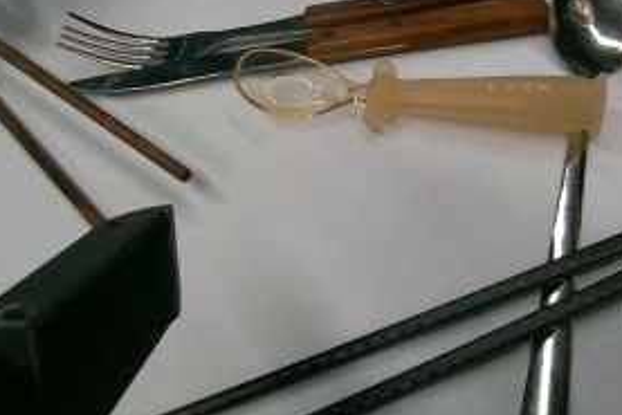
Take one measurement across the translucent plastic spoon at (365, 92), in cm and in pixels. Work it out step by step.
Actual size ~ 13.7 cm
Endpoints: (235, 82), (602, 113)
Size in pixels = sqrt((602 - 235)**2 + (113 - 82)**2) = 368 px
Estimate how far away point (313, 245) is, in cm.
15.0
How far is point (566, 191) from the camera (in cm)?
15.1
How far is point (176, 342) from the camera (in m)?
0.14
